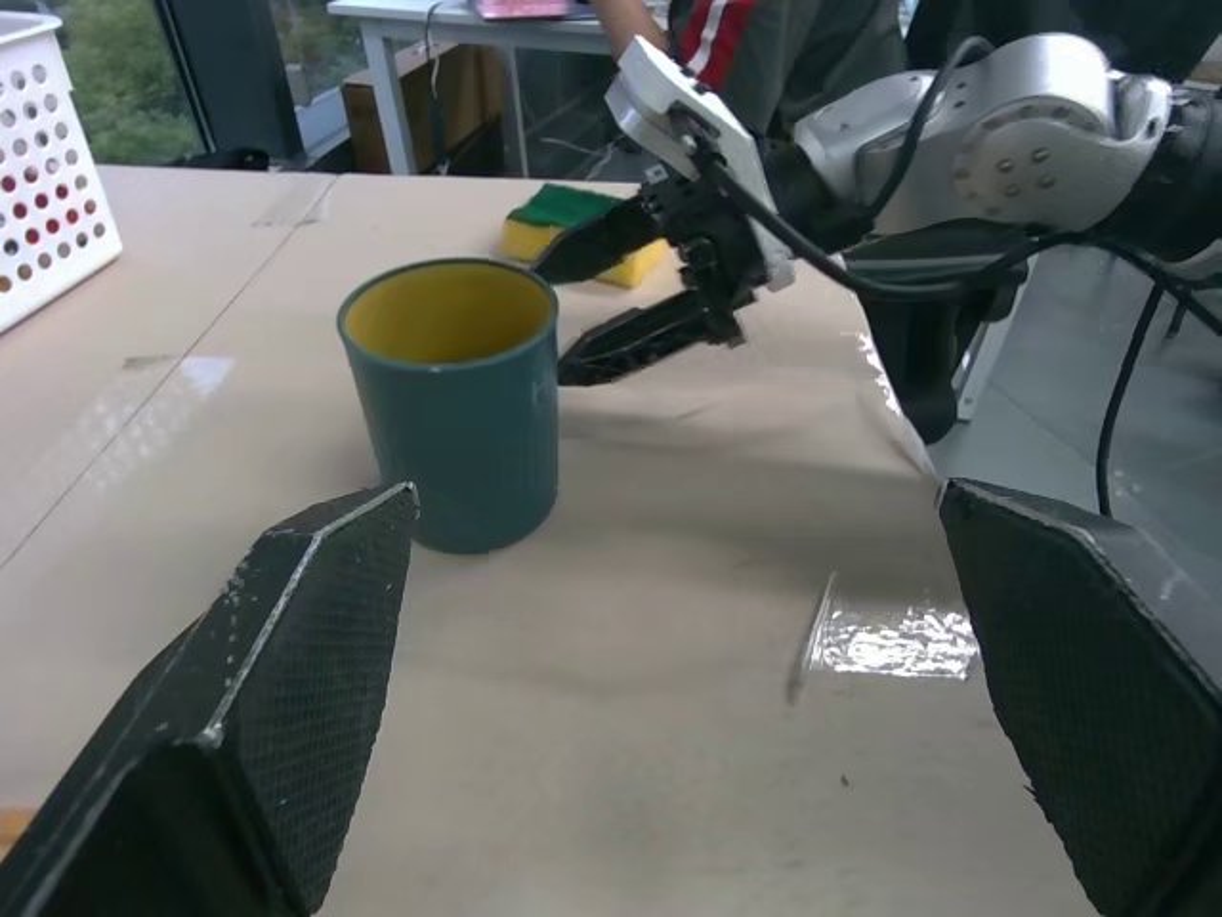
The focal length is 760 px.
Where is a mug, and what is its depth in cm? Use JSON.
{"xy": [461, 402], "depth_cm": 25.9}
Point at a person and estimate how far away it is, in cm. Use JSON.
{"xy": [764, 41], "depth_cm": 81.2}
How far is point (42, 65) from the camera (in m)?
0.426
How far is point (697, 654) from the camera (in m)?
0.267
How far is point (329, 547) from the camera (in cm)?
7.4
